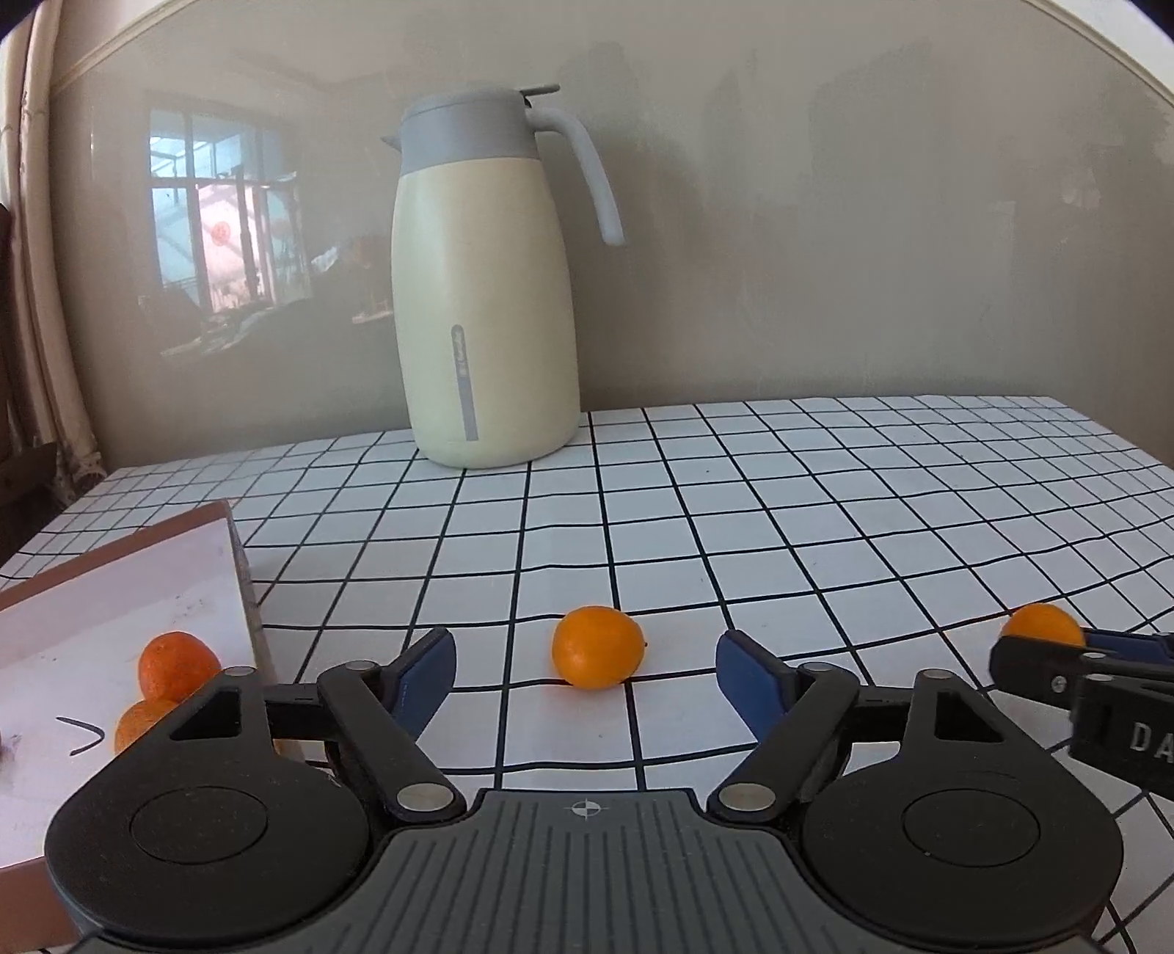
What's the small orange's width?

approx. 1.4 inches

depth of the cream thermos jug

approx. 13.0 inches

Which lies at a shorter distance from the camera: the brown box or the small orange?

the small orange

